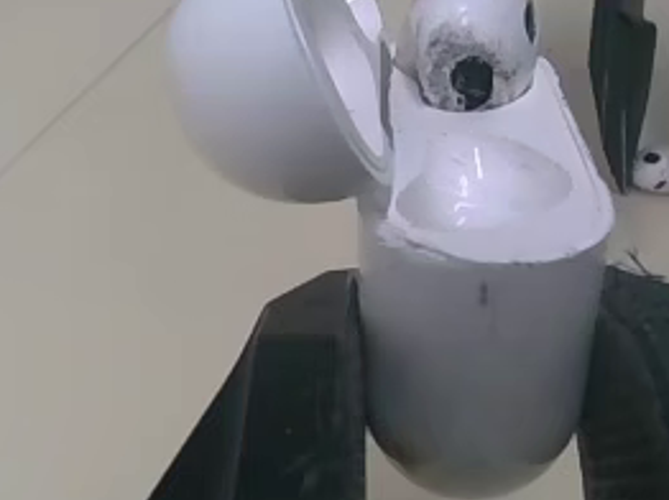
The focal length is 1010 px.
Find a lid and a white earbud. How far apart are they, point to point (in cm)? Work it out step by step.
Lid: pixel (279, 59), depth ≈ 7.1 cm
White earbud: pixel (468, 47), depth ≈ 8.4 cm
Gap across the image ≈ 1.5 cm
Depth gap = 8.4 − 7.1 = 1.3 cm
Total distance = √(gap across the image² + depth gap²) = √(1.5² + 1.3²) = 2.0 cm
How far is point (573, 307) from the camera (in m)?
0.078
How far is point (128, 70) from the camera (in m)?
0.419
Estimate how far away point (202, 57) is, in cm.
7.3
